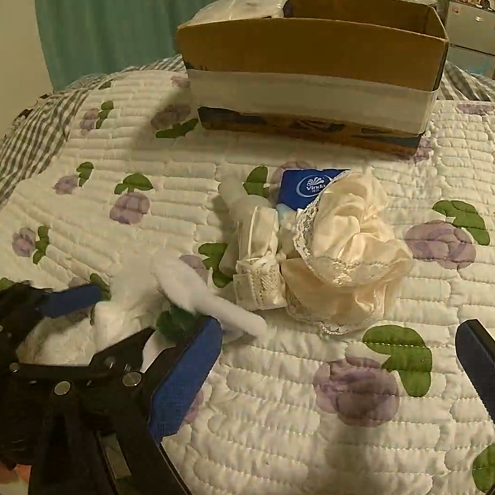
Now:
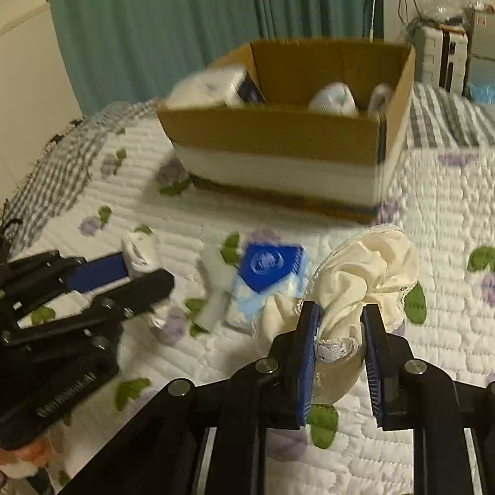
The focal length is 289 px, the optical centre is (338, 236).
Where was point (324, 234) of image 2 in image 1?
[366, 165]
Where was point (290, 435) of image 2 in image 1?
[375, 389]
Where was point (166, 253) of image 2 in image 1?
[167, 198]
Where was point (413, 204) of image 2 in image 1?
[445, 143]
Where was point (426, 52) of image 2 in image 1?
hidden
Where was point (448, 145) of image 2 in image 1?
[462, 99]
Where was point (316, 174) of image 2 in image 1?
[366, 97]
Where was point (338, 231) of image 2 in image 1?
[377, 162]
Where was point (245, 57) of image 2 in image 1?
hidden
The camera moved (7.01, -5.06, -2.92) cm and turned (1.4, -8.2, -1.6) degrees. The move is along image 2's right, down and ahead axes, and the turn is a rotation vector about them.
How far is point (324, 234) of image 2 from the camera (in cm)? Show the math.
In image 1: (366, 165)
Lens distortion: small
Corrected for the turn = (366, 165) rotated by (-1.4, 8.2, 1.6) degrees = (410, 172)
Disparity in x = 410 − 324 = 86 px
Pixels from centre = 410 − 338 = 72 px
Depth = (focal length × move right − pixels from centre × move ahead) ÷ disparity = (289 × 7.01 − 72 × (-2.92)) ÷ 86 = (2025.89 − (-210.24)) ÷ 86 = 2236.13 ÷ 86 = 26.0 cm
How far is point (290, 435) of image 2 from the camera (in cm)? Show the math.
In image 1: (375, 389)
Lens distortion: too large to triangulate
Depth by eye ≈ 16.1 cm
